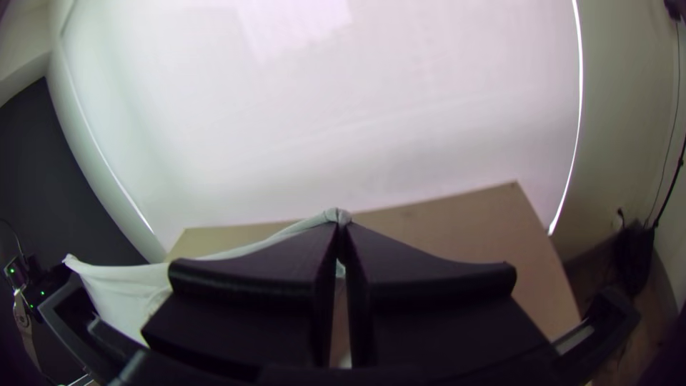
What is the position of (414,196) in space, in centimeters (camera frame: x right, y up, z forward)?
(19.6, -9.2, 64.5)

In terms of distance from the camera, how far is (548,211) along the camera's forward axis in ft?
2.007

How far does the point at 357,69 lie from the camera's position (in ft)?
1.642

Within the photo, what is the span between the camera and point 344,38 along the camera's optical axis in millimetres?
468

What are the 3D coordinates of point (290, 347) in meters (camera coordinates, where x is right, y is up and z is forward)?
(-0.008, -0.028, 0.030)

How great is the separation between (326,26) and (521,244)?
0.612 meters

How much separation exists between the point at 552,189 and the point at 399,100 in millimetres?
599

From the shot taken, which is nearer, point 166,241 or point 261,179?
point 261,179

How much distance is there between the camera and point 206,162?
0.687 meters

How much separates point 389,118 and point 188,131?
582 millimetres

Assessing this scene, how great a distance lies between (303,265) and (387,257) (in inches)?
0.83

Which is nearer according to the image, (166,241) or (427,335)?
(427,335)

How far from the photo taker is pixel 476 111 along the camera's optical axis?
507mm

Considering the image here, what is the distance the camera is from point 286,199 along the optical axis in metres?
0.710

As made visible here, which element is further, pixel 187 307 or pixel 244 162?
pixel 244 162

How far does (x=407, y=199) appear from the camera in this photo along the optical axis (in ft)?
2.135

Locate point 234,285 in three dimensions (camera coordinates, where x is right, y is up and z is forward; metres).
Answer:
(-0.019, -0.022, 0.037)

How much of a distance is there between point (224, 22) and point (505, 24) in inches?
25.39

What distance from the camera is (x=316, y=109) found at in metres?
0.560

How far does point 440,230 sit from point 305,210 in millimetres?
393

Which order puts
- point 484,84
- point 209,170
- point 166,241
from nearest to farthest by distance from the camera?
point 484,84, point 209,170, point 166,241

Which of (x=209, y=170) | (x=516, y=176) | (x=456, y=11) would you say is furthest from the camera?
(x=209, y=170)

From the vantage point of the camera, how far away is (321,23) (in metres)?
0.456
